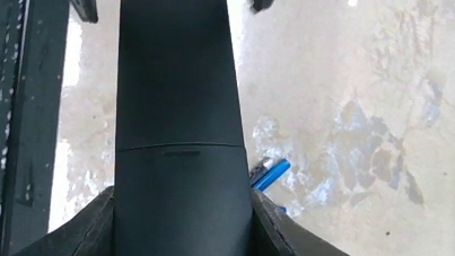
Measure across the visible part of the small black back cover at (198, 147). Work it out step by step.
True span ≈ 3.7 cm
Edges: (116, 147), (243, 147)
Span in pixels = 243 - 116 = 127 px
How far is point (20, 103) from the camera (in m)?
0.385
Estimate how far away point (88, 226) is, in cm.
10.5
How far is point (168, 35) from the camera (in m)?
0.148
